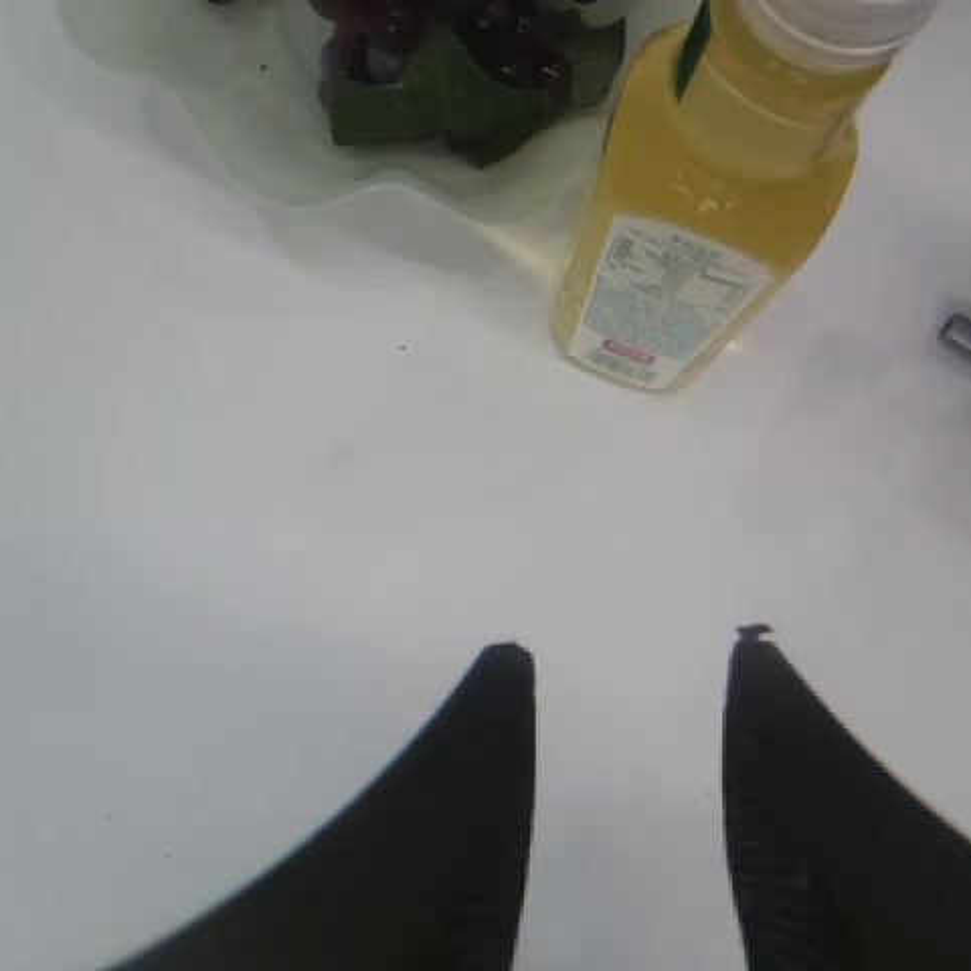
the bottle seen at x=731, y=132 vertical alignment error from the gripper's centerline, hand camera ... 6 cm up.
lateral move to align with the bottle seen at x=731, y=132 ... 2 cm to the right.
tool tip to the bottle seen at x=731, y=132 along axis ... 12 cm.
